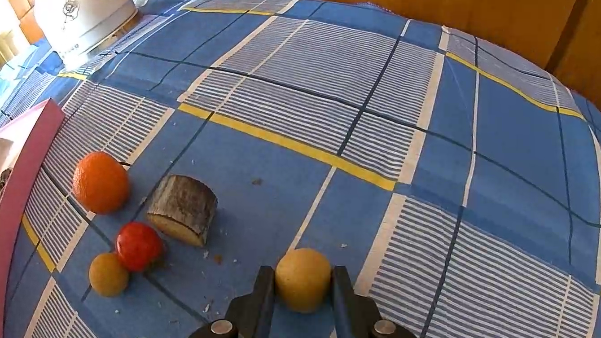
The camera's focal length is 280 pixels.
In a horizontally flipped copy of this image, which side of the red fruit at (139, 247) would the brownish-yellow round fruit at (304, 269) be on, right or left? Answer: left
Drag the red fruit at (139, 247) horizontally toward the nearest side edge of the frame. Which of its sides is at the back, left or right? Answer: right
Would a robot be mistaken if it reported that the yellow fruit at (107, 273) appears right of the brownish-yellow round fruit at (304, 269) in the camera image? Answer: yes
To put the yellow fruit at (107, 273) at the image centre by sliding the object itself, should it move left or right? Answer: right
